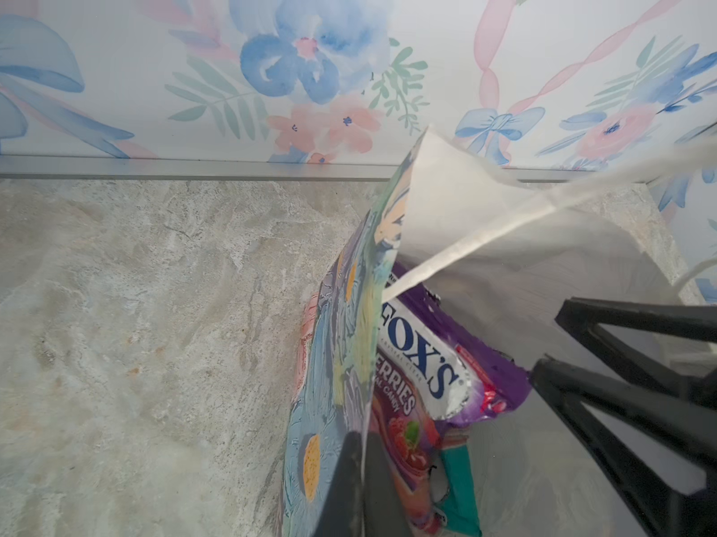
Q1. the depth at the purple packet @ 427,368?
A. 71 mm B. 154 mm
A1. B. 154 mm

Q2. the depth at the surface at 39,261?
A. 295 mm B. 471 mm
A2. A. 295 mm

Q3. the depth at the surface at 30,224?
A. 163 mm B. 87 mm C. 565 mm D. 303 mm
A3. D. 303 mm

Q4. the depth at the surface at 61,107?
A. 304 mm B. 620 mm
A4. A. 304 mm

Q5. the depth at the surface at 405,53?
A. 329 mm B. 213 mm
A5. A. 329 mm

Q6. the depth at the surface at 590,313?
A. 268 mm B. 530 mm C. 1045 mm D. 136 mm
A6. D. 136 mm

